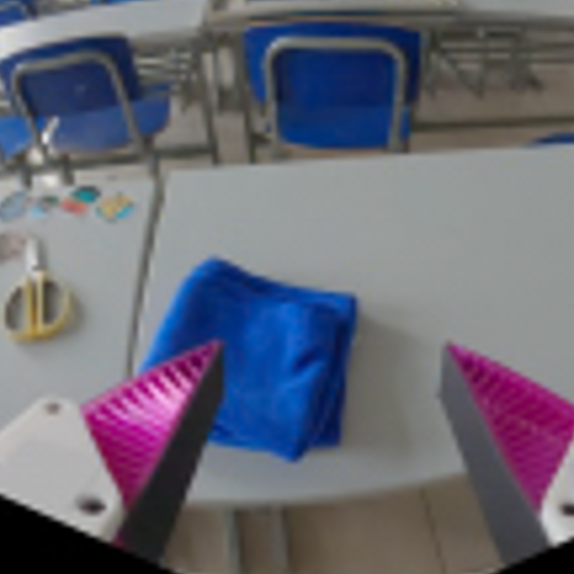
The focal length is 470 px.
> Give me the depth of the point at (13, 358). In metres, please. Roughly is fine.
The point at (13, 358) is at a depth of 0.38m.
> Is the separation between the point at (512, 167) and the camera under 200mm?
no
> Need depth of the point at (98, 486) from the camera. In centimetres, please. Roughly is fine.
Seen from the camera, the point at (98, 486) lies at a depth of 8cm.
